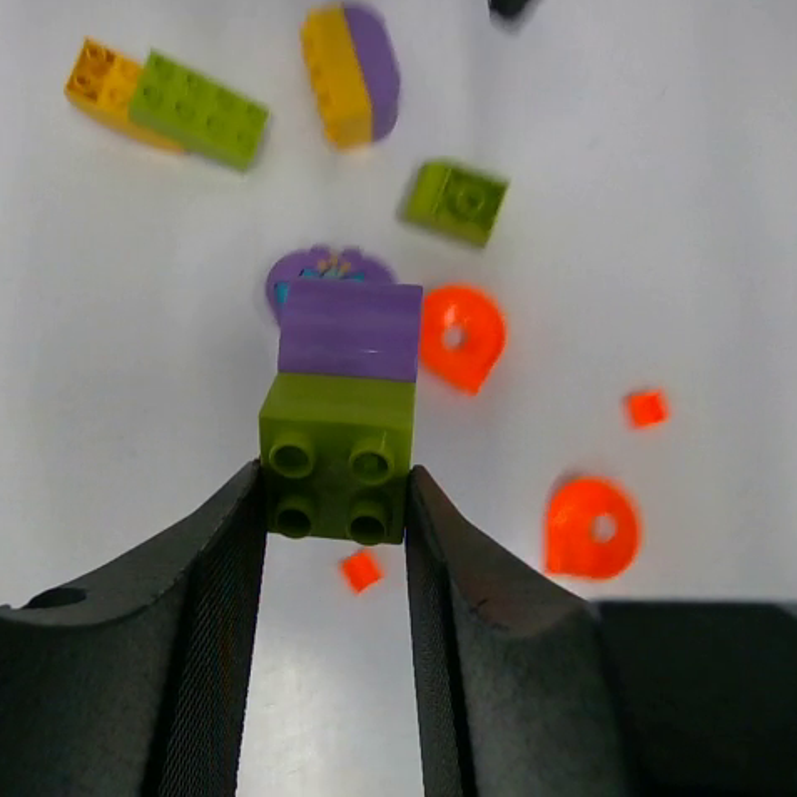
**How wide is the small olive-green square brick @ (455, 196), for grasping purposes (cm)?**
4.4 cm

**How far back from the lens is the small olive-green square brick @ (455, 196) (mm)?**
331 mm

